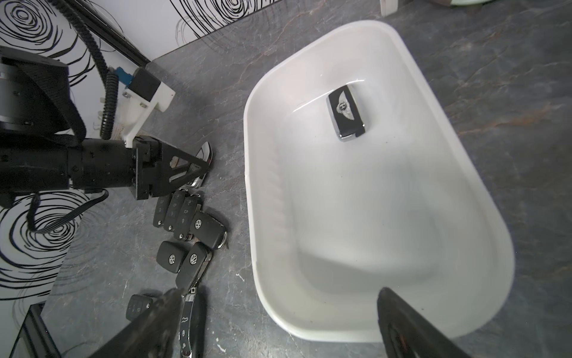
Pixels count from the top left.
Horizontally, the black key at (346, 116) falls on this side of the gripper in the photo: right
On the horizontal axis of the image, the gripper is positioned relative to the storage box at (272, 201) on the right.
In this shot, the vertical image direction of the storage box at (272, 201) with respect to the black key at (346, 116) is down.
